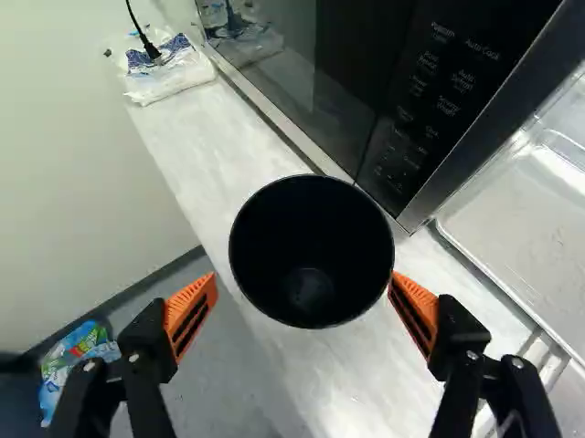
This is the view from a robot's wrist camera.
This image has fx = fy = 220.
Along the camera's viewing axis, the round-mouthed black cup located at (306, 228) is 0.19 meters out.
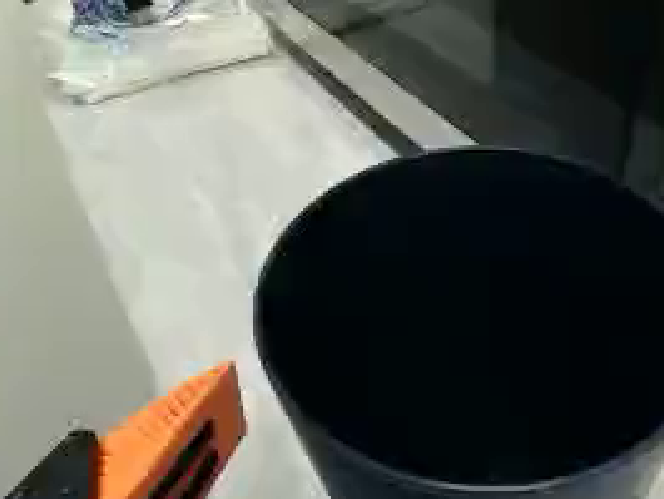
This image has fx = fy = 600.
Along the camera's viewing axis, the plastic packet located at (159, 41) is 0.56 meters out.
